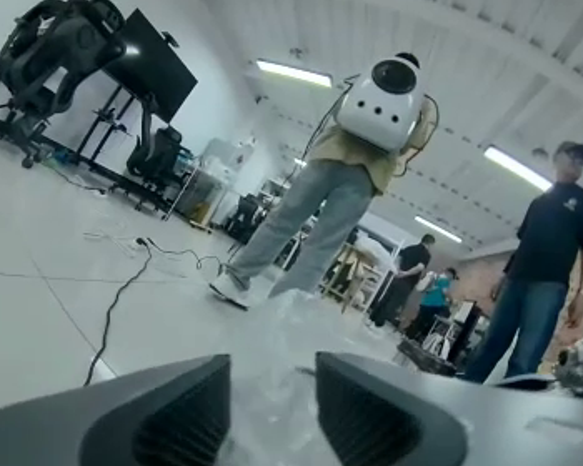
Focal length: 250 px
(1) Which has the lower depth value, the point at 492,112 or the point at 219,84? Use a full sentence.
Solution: The nearer to the camera, of the point at 492,112 and the point at 219,84, is the point at 492,112.
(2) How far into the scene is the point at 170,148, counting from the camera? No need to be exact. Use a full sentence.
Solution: Along the camera's viewing axis, the point at 170,148 is 3.2 m out.
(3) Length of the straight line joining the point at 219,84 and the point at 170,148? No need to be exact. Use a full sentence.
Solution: distance from the point at 219,84 to the point at 170,148 is roughly 1.5 m
